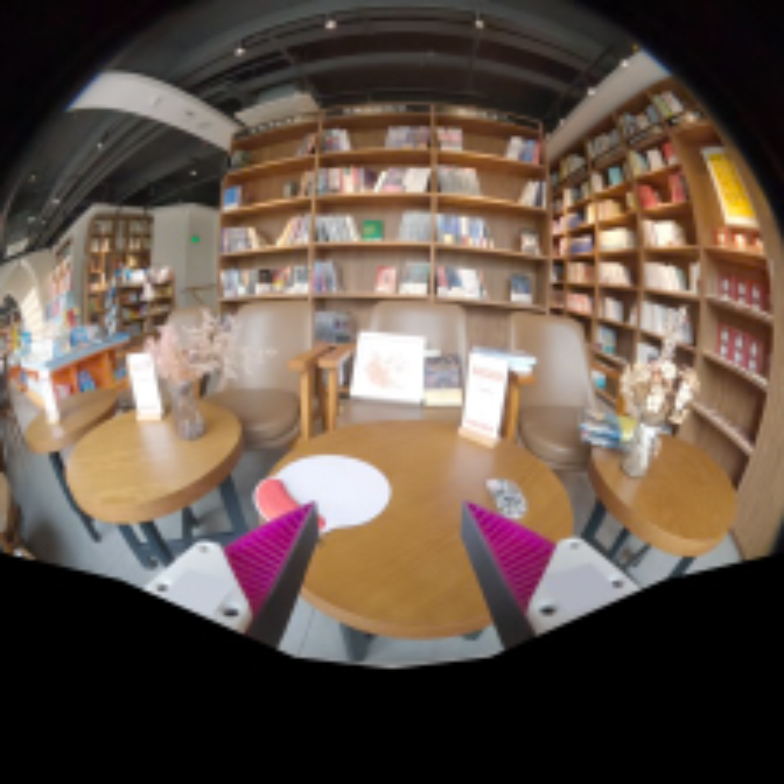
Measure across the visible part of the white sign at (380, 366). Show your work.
True span ≈ 28.6 cm
Endpoints: (356, 364), (422, 370)
Span in the image = √((422 − 356)² + (370 − 364)²) = 66 px
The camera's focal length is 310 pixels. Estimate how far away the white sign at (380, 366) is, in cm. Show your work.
Depth = focal length × true span / span in the image = 310 × 28.6 / 66 = 134.3 cm
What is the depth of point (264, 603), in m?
0.071
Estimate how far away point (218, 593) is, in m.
0.066
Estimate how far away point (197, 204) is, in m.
4.354
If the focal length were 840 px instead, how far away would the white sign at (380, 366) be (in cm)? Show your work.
Depth = focal length × true span / span in the image = 840 × 28.6 / 66 = 364.0 cm
